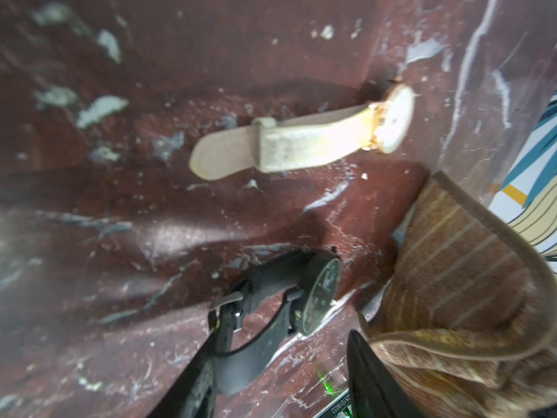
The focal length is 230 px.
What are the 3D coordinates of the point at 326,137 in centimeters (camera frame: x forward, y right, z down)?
(8.4, 1.7, -2.4)

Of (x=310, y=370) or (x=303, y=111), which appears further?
(x=310, y=370)

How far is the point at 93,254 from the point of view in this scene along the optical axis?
0.073 meters

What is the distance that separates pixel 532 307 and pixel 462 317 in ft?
0.119

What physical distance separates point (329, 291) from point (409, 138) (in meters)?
0.105

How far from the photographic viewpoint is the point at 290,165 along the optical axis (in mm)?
83

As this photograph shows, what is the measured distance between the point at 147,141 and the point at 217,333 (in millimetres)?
69

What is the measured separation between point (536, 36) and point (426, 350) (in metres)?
0.264

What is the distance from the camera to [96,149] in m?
0.063

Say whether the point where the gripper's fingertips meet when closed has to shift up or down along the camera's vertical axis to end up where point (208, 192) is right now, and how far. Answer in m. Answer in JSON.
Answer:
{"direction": "up", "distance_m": 0.056}

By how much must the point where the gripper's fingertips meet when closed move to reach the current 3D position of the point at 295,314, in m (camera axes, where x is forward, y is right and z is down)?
(0.016, 0.006, -0.003)

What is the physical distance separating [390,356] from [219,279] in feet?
0.432

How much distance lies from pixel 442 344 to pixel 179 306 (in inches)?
5.79

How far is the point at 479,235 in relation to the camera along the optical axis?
150mm

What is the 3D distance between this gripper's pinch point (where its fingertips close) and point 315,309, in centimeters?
3.1

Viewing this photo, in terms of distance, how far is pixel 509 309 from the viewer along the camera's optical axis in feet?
0.425

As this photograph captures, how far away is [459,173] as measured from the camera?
22.8 cm

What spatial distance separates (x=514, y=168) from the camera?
1.305 feet

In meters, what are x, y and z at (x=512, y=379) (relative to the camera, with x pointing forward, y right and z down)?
(0.114, 0.117, 0.080)

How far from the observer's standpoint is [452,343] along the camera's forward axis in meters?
0.133

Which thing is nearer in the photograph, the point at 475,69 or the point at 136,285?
the point at 136,285

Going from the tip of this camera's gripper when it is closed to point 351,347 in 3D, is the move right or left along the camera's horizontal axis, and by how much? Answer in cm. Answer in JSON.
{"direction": "right", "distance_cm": 2.5}

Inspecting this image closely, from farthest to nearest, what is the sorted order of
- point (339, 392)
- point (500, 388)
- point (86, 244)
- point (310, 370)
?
point (339, 392)
point (310, 370)
point (500, 388)
point (86, 244)

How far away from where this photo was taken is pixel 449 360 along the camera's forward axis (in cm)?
13.1

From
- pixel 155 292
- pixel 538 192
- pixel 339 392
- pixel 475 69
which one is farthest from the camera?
pixel 538 192

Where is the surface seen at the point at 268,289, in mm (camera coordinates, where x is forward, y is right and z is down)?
(120, -5, 39)
